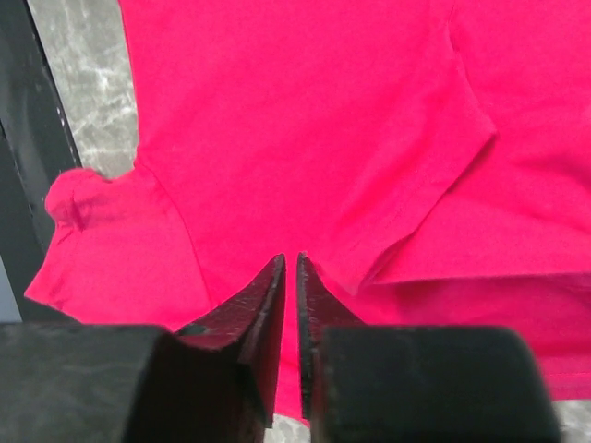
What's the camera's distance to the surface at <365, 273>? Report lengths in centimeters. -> About 23.0 cm
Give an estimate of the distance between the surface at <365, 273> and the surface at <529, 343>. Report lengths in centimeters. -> About 10.8 cm
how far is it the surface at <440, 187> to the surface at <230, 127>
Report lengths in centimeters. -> About 15.7 cm
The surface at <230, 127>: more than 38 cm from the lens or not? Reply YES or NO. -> NO
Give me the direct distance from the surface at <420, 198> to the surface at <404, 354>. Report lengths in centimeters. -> About 21.2 cm
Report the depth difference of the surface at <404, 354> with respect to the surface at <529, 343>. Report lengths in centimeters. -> About -18.7 cm
